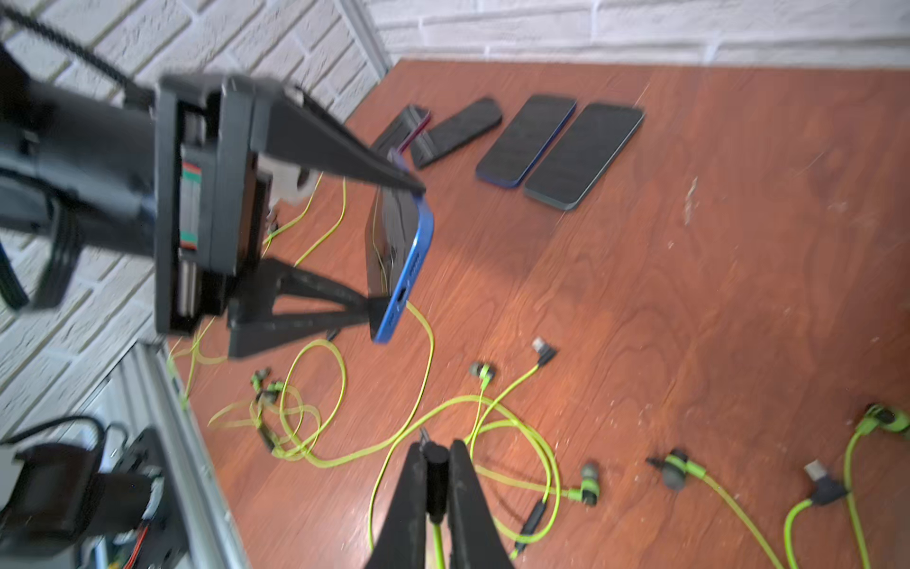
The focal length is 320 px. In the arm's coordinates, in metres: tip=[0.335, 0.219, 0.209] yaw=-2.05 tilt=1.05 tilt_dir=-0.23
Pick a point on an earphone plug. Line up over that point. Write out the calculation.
Earphone plug: at (436, 468)
Spot straight below the gripper: (441, 461)
Error right in the picture ≈ 0.005 m
Error up in the picture ≈ -0.002 m
Picture right, in the arm's axes = (cos(yaw), sin(yaw)) = (cos(-2.05), sin(-2.05)) = (-0.461, -0.887)
Picture up, in the arm's axes = (-sin(yaw), cos(yaw)) = (0.887, -0.461)
Move = error right · picture right + error up · picture up = 0.005 · (-0.461, -0.887) + (-0.002) · (0.887, -0.461) = (-0.004, -0.004) m
Target = tip + move = (0.335, 0.219) + (-0.004, -0.004) = (0.331, 0.215) m
Length of the move = √((-0.004)² + (-0.004)²) = 0.006 m
Lined up before moving (within 0.02 m)? 0.006 < 0.02, so yes
